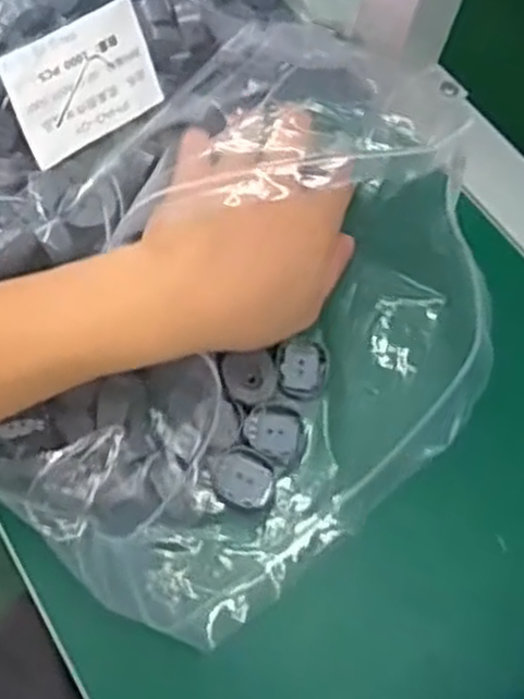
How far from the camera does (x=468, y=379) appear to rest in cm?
39.8

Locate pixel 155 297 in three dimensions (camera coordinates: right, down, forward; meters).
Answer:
(-0.045, -0.022, 0.354)

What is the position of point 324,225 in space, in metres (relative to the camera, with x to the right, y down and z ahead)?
(0.028, -0.058, 0.393)

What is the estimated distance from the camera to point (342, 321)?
0.434m

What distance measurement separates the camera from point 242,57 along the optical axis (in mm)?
427

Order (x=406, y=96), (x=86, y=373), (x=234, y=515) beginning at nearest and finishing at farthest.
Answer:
(x=86, y=373) → (x=234, y=515) → (x=406, y=96)

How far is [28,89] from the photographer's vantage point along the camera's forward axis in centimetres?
37.6

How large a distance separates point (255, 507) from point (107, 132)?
0.640 ft

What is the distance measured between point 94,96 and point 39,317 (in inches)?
5.03

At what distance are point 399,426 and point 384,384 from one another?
2.0cm

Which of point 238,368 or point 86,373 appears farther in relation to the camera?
point 238,368

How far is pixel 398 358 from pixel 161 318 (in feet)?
0.401

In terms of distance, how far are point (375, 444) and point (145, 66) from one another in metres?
0.217

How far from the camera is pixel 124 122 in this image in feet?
1.368

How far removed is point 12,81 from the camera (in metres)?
0.369

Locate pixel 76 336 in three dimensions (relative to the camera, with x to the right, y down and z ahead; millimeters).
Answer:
(-76, -5, 346)

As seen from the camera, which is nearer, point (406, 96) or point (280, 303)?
point (280, 303)

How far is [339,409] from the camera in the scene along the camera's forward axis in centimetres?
42.6

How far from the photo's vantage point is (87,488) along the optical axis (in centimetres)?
36.3

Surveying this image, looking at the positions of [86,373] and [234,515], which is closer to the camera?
[86,373]

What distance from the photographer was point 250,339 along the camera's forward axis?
1.258ft

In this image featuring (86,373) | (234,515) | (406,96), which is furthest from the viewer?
(406,96)

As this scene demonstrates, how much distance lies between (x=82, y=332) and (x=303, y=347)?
126mm
